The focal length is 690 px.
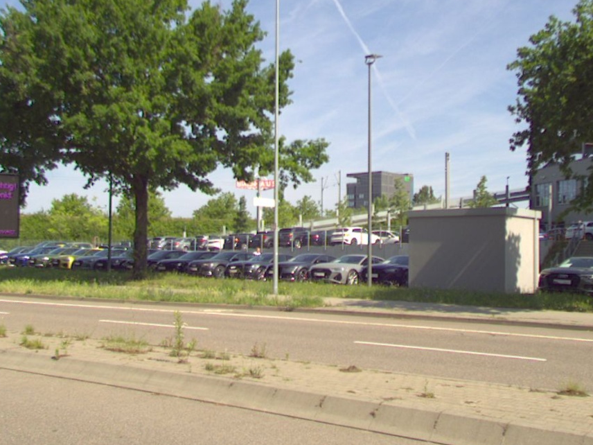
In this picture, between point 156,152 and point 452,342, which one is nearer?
point 452,342

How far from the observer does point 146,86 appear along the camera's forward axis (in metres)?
26.4

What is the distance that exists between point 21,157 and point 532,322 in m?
23.9

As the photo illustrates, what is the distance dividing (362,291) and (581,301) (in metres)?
6.69

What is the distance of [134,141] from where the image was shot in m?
26.4

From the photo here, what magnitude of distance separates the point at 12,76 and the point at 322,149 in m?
13.0

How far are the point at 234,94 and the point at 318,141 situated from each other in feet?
18.0

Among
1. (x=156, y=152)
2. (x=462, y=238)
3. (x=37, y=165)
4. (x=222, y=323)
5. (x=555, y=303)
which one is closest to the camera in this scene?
(x=222, y=323)

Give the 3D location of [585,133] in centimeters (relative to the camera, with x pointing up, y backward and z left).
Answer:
(192, -1544, -642)

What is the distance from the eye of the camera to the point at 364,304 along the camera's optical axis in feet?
64.3

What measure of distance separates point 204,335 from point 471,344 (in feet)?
14.3

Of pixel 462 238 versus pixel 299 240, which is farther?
pixel 299 240

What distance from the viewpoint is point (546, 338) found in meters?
12.2

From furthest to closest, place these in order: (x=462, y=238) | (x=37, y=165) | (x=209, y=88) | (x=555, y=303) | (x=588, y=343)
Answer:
(x=37, y=165), (x=209, y=88), (x=462, y=238), (x=555, y=303), (x=588, y=343)

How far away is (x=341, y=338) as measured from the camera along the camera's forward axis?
1163 centimetres

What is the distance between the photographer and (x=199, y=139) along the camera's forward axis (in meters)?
33.2

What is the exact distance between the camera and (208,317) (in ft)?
53.4

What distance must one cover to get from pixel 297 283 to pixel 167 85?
892 centimetres

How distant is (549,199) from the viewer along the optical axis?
7601 cm

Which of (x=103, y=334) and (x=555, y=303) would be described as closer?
(x=103, y=334)

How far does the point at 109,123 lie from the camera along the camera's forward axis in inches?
968

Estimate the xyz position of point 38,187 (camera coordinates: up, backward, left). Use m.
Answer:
(1.65, -33.26, 12.48)

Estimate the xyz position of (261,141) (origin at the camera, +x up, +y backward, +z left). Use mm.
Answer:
(3663, -32185, 1647)
